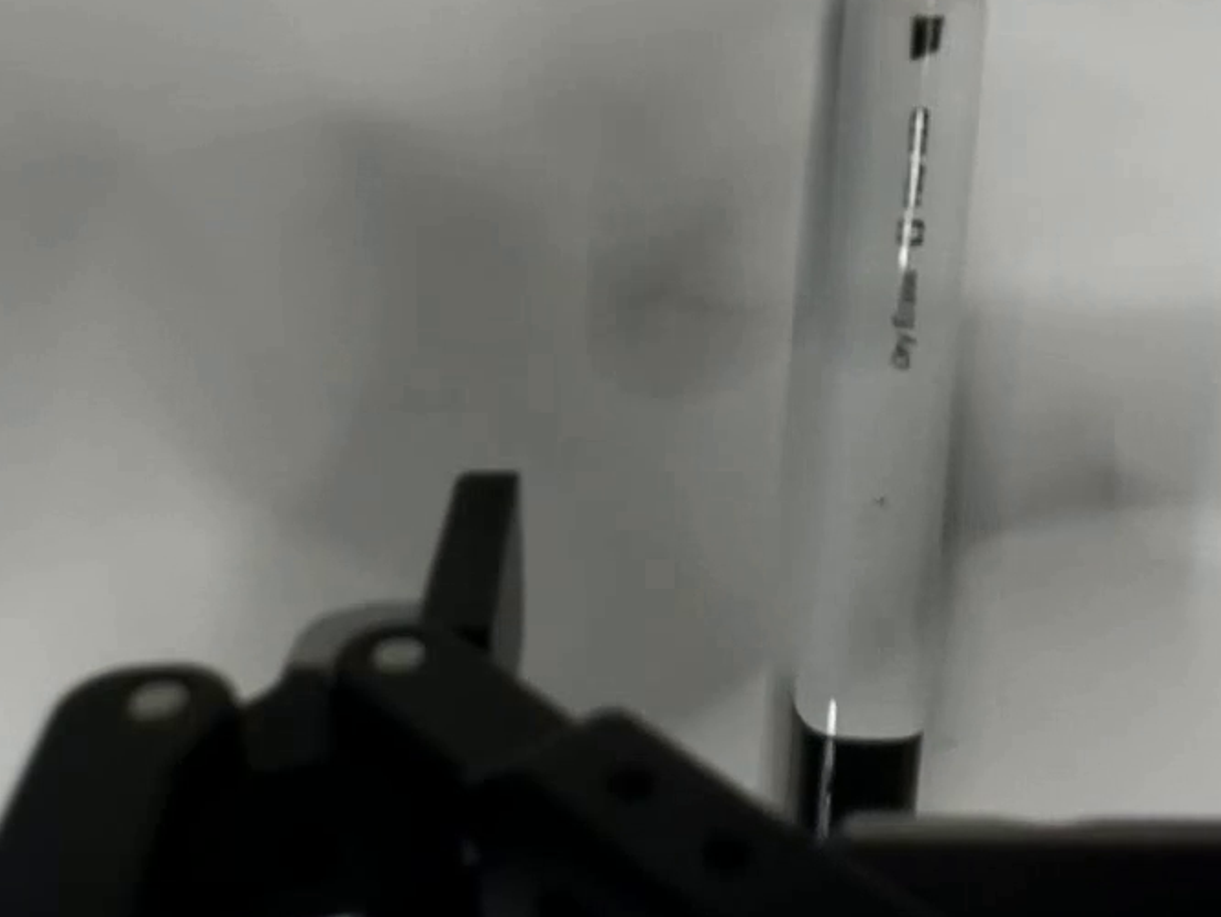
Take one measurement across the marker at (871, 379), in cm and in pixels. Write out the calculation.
Actual span ≈ 2.1 cm
Edge pixels: (790, 373), (951, 385)
Span in the image = √((951 − 790)² + (385 − 373)²) = 161 px
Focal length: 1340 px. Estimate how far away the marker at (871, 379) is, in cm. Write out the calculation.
Distance from the camera = focal length × actual span ÷ span in the image = 1340 × 2.1 ÷ 161 = 17.5 cm
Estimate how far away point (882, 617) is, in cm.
17.2
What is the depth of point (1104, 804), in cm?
19.6
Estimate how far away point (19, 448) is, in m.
0.181
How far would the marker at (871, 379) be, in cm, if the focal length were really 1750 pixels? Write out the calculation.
Distance from the camera = focal length × actual span ÷ span in the image = 1750 × 2.1 ÷ 161 = 22.8 cm
